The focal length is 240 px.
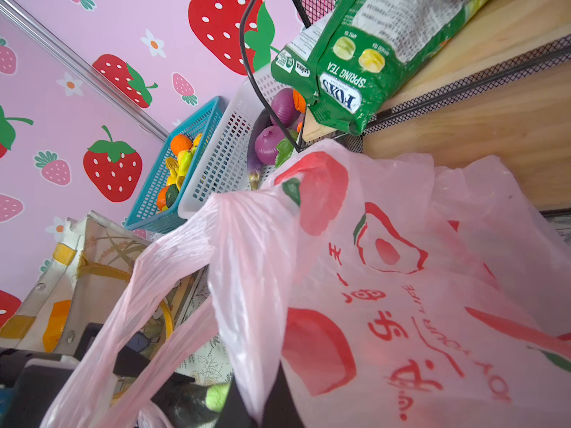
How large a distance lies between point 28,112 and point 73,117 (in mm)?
99

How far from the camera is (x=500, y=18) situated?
14.7 cm

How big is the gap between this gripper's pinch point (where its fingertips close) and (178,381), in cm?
16.2

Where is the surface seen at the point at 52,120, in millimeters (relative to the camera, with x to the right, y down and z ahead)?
(-657, -248, 600)

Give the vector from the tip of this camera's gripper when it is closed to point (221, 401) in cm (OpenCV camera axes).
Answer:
(-3.7, 8.2, 8.2)

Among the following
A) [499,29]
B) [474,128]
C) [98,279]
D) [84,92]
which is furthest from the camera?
[84,92]

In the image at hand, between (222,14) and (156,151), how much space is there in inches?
20.97

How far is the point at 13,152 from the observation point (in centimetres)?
53.8

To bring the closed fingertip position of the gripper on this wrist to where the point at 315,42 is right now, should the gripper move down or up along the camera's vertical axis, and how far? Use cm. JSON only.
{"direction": "up", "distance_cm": 17.2}

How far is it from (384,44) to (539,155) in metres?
0.202

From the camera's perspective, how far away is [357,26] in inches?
6.18

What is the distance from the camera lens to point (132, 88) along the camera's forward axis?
68.5 cm

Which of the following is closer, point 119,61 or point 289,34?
point 289,34

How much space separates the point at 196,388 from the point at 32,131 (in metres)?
0.793

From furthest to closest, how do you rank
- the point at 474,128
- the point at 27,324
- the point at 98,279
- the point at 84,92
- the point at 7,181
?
the point at 84,92 → the point at 7,181 → the point at 27,324 → the point at 98,279 → the point at 474,128

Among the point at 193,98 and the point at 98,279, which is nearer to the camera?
the point at 98,279

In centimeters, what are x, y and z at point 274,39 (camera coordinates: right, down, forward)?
(-2.3, -32.4, 46.7)

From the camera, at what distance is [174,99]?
0.683m

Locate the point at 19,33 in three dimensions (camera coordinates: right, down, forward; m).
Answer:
(-0.705, -0.450, 0.549)

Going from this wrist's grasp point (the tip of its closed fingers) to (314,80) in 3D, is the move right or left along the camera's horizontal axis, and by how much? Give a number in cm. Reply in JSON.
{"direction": "right", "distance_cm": 3.4}

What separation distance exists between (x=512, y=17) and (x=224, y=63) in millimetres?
533

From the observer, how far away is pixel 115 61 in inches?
24.30

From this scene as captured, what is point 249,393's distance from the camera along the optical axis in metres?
0.063

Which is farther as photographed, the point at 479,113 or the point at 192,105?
the point at 192,105

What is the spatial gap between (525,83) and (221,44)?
19.81 inches

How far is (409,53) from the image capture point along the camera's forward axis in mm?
153

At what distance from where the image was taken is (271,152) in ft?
1.459
